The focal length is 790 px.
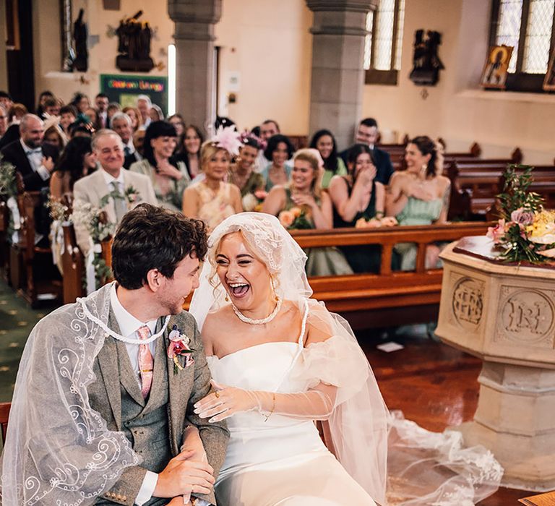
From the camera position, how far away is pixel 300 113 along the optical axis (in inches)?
661

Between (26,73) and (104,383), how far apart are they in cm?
1669

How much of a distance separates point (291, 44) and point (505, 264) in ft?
43.5

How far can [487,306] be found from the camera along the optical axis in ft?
12.6

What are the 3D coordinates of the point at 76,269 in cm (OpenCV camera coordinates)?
(-137, 12, 542)

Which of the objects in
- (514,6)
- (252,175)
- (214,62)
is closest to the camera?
(252,175)

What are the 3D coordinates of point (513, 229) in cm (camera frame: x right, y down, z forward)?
(115, -11, 386)

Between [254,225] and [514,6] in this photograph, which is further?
[514,6]

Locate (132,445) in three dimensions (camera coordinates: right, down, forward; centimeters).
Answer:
(-41, 55, 227)

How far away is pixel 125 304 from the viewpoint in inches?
89.0

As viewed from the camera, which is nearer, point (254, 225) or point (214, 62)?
point (254, 225)

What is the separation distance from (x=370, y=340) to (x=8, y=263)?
3.52 m

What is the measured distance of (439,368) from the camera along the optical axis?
552 centimetres

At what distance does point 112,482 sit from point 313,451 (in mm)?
774

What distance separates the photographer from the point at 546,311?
379 cm

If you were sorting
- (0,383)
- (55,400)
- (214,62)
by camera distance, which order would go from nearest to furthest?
1. (55,400)
2. (0,383)
3. (214,62)

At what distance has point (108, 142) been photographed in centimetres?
557

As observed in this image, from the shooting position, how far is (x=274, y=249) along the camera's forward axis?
2664mm

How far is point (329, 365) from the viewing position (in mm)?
2682

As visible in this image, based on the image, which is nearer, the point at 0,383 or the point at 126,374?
the point at 126,374

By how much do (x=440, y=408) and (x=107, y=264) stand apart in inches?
87.0

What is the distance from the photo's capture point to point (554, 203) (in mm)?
8867

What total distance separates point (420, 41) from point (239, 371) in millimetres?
12322
